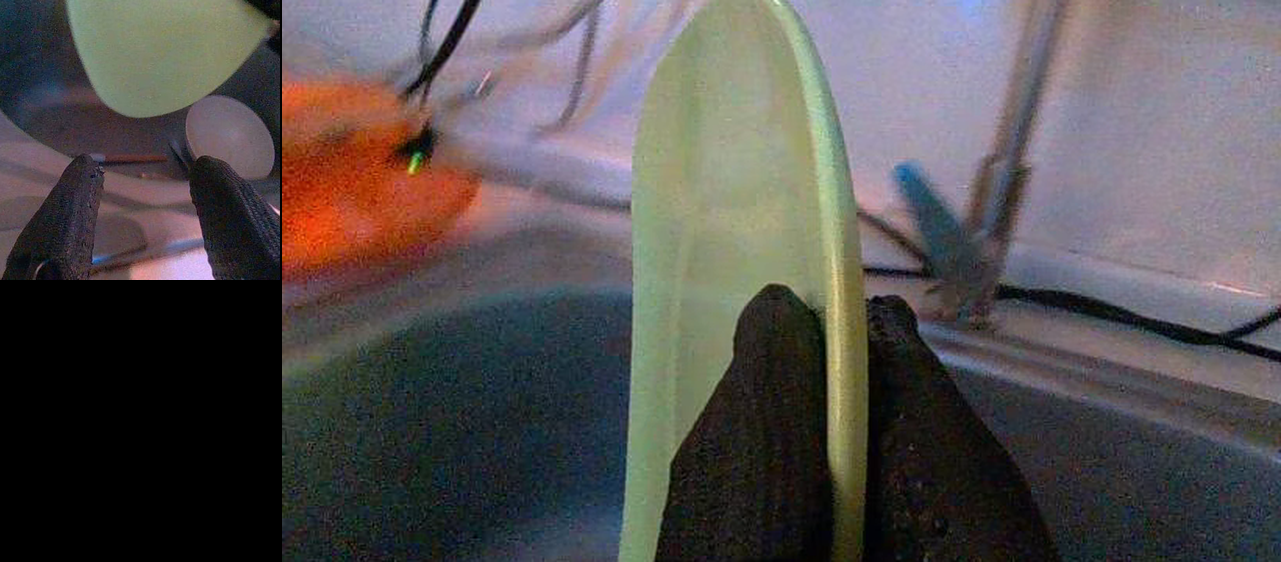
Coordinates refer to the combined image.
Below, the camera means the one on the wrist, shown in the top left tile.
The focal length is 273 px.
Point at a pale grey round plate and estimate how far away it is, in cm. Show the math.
Position in the image: (231, 137)
Endpoints: (185, 124), (273, 147)
Size in the image = √((273 − 185)² + (147 − 124)²) = 91 px
Actual size ≈ 16.3 cm
Depth = focal length × actual size ÷ size in the image = 273 × 16.3 ÷ 91 = 48.9 cm
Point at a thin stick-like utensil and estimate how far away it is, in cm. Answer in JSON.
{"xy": [131, 159], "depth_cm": 41.9}
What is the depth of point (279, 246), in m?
0.060
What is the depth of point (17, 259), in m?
0.062
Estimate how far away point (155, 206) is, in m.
0.133
